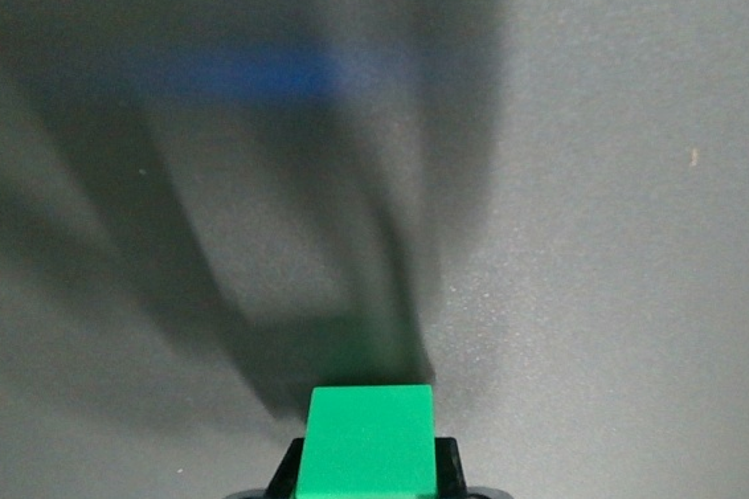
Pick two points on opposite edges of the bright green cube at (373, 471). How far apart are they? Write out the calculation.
True span ≈ 3.4 cm
Endpoints: (299, 471), (434, 471)
Apparent span = 434 - 299 = 135 px
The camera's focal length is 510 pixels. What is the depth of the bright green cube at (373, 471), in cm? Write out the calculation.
Depth = focal length * true span / apparent span = 510 * 3.4 / 135 = 12.8 cm
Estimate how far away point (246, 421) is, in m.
0.158
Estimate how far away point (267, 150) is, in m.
0.105
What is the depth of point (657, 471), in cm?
20.3
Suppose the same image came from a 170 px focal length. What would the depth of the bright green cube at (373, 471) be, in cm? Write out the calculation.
Depth = focal length * true span / apparent span = 170 * 3.4 / 135 = 4.3 cm
